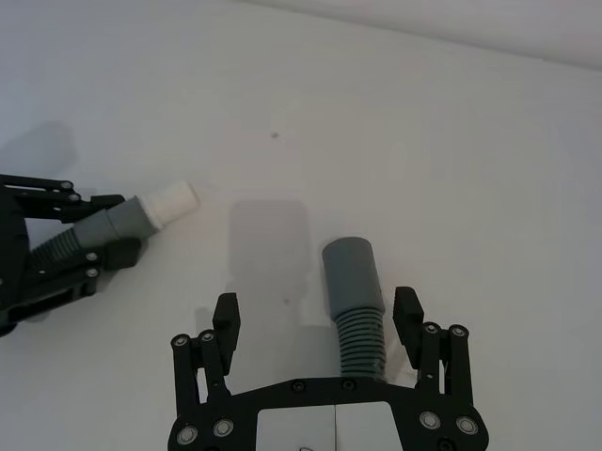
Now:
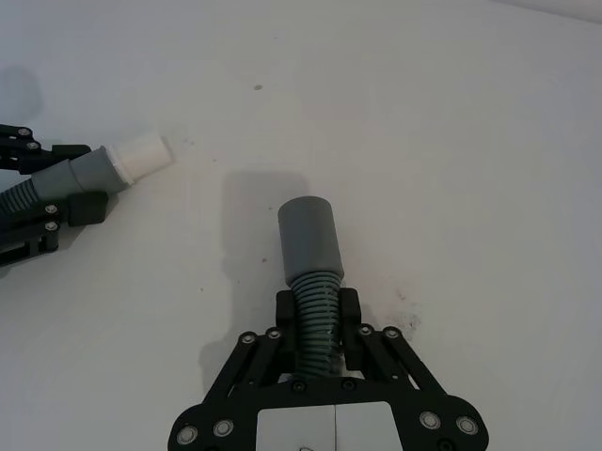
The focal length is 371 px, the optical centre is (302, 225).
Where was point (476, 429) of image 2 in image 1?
on the gripper
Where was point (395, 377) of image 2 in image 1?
on the gripper
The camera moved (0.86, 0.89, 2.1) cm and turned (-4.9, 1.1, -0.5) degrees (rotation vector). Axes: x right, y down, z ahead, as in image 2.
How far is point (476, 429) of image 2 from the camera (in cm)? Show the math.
Match in image 1: it moves with the camera, so can't triangulate
Depth ≈ 9.8 cm
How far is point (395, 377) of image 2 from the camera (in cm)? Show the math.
Match in image 1: it moves with the camera, so can't triangulate
Depth ≈ 12.5 cm
